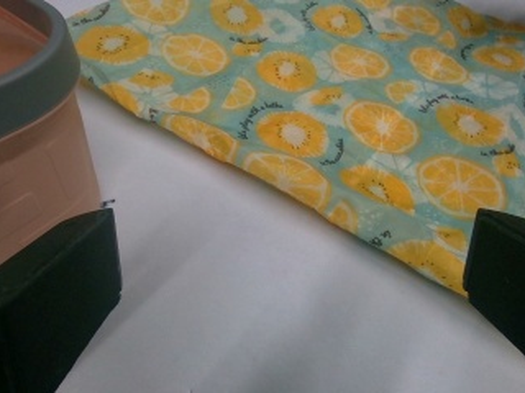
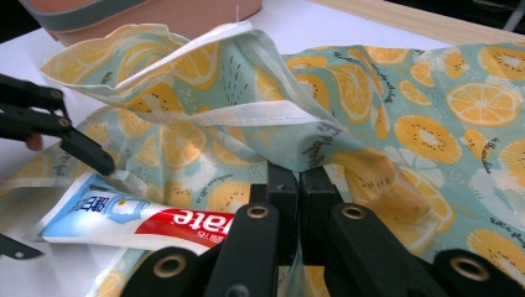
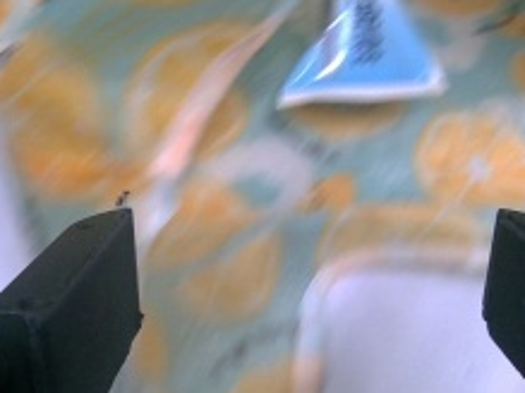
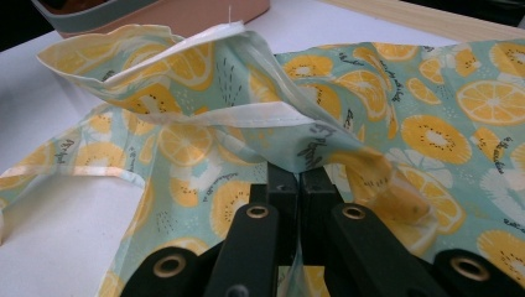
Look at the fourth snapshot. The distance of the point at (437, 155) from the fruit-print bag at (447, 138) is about 2 cm.
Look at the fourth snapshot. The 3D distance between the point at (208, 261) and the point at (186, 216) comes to 14 cm.
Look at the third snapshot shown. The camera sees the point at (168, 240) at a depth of 17 cm.
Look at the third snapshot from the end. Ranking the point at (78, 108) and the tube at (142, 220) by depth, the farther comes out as the point at (78, 108).
